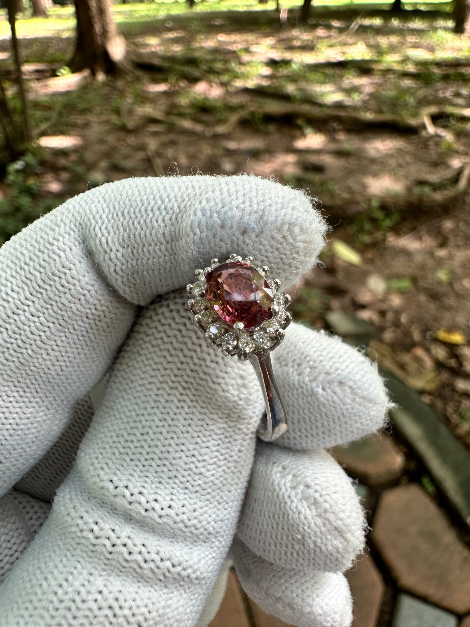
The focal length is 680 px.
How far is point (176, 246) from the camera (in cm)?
8.8
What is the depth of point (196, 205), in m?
0.09
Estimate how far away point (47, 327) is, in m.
0.09
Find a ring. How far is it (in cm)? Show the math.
Location: (244, 323)
Edges: (216, 259), (284, 432)
Span in pixels = sqrt((284 - 216)^2 + (432 - 259)^2) = 186 px
Physical span: about 2.4 cm
Depth = focal length * physical span / span in pixels = 680 * 2.4 / 186 = 8.8 cm
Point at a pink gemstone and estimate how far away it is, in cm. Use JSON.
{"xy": [239, 294], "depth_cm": 8.6}
